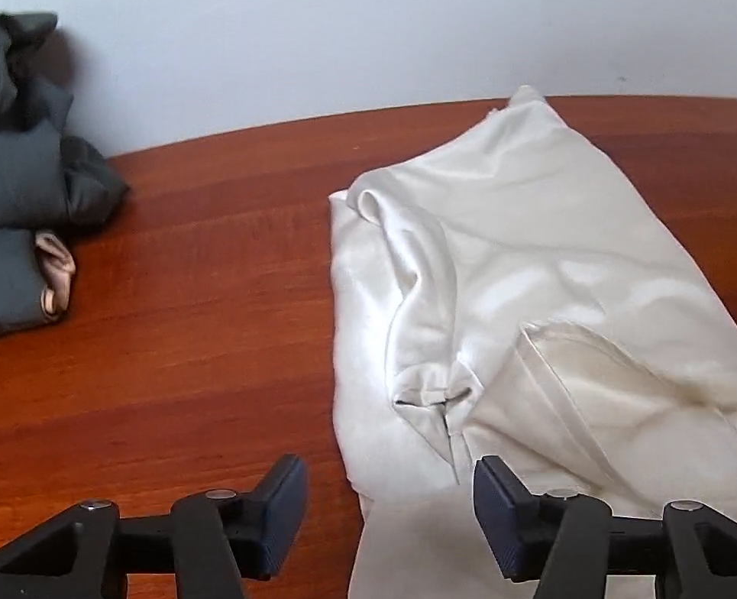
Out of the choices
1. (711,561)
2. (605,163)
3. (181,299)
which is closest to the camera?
(711,561)

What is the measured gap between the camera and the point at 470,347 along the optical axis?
1.084 ft

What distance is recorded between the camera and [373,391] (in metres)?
0.293

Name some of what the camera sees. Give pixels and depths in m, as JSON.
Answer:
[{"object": "brown wooden table", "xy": [168, 283], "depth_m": 0.407}, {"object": "cream-white garment", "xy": [551, 299], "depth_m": 0.355}]

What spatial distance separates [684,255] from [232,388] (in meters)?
0.337

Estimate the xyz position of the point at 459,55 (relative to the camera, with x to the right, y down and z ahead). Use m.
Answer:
(0.096, -0.266, 0.581)

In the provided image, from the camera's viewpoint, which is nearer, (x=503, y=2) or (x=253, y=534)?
(x=253, y=534)

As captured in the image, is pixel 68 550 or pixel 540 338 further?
pixel 540 338

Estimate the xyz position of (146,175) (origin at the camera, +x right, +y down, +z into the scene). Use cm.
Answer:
(-22.2, -12.5, 53.6)

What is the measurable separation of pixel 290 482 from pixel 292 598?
14.6 centimetres

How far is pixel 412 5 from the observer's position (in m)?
0.535

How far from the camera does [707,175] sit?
1.621ft

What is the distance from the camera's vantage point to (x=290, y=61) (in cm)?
55.4

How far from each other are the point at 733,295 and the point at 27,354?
51.6 centimetres

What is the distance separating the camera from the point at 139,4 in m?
0.476

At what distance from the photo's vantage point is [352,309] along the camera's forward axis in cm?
34.5

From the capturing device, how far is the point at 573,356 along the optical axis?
0.249 metres

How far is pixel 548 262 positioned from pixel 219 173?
312mm
